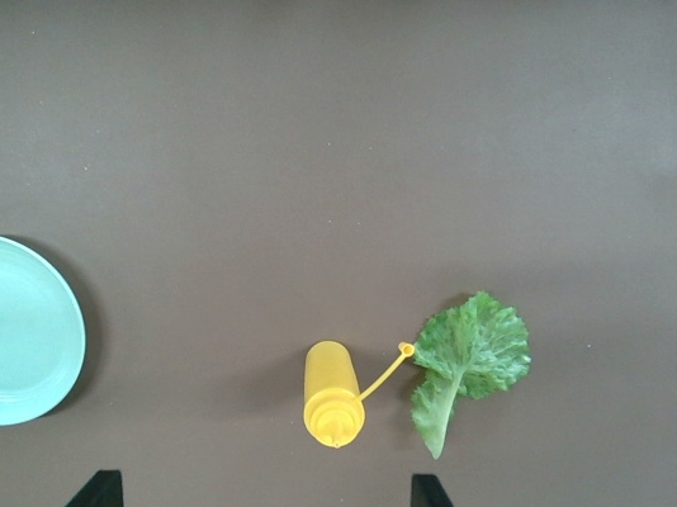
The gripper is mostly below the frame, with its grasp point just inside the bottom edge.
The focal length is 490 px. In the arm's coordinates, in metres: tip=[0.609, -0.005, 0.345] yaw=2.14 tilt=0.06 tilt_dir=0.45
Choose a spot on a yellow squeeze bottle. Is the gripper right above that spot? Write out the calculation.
Yellow squeeze bottle: at (332, 412)
Going straight down, the gripper lands at: (292, 304)
Gap right in the picture ≈ 0.033 m
Gap up in the picture ≈ -0.057 m
Picture right, in the arm's axes = (cos(yaw), sin(yaw)) = (cos(2.14), sin(2.14)) = (-0.539, 0.842)
Picture up, in the arm's axes = (-sin(yaw), cos(yaw)) = (-0.842, -0.539)
Move = gap right × picture right + gap up × picture up = 0.033 × (-0.539, 0.842) + (-0.057) × (-0.842, -0.539) = (0.030, 0.059) m
Goal = tip + move = (0.609, -0.005) + (0.030, 0.059) = (0.639, 0.054) m
Distance to move = √(0.030² + 0.059²) = 0.066 m
Lined up (within 0.02 m)? 0.066 ≥ 0.02, so no
